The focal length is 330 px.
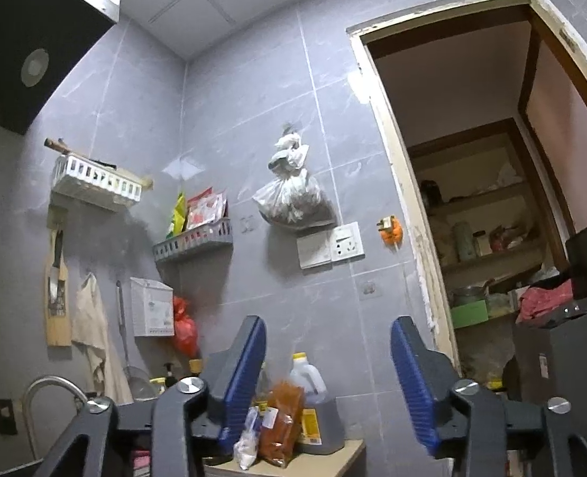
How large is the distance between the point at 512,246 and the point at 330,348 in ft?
5.02

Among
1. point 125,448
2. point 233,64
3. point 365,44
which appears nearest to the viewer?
point 125,448

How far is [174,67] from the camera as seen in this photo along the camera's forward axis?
4.190 feet

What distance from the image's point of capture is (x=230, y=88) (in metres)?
1.15

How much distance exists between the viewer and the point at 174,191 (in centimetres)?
113.6

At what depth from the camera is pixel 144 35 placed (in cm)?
111.5

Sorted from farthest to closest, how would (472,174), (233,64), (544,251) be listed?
1. (472,174)
2. (544,251)
3. (233,64)

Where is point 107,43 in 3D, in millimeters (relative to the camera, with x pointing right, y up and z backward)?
(-723, 729, -917)

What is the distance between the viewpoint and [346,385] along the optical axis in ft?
2.42

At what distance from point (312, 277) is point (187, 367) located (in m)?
0.49

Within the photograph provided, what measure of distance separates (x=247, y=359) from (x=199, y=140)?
1179mm

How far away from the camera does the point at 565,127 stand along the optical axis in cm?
108.7

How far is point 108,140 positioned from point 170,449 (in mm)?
1068

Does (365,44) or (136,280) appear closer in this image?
(136,280)

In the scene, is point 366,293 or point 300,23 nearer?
point 366,293

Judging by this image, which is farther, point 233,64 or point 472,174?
point 472,174

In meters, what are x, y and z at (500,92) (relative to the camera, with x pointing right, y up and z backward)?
(1.344, 0.977, -1.673)

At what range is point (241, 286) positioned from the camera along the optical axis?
0.93 meters

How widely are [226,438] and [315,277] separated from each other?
2.486 ft

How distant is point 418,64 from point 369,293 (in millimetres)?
1449

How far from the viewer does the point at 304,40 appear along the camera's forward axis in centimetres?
103.9

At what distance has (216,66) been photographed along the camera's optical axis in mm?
1239

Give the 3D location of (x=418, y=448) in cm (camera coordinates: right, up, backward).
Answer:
(28.9, -50.9, -62.1)
